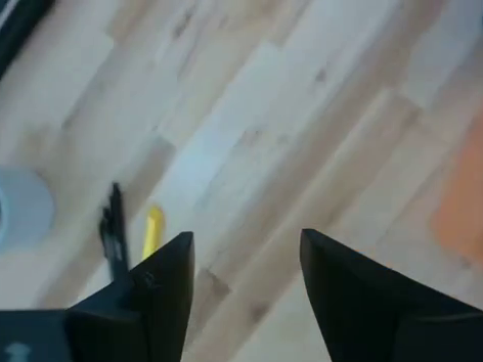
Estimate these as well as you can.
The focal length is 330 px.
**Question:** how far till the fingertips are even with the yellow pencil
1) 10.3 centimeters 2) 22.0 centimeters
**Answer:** 2

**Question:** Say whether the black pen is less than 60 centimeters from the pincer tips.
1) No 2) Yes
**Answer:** 2

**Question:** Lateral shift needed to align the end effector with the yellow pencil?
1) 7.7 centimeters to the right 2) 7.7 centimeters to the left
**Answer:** 2

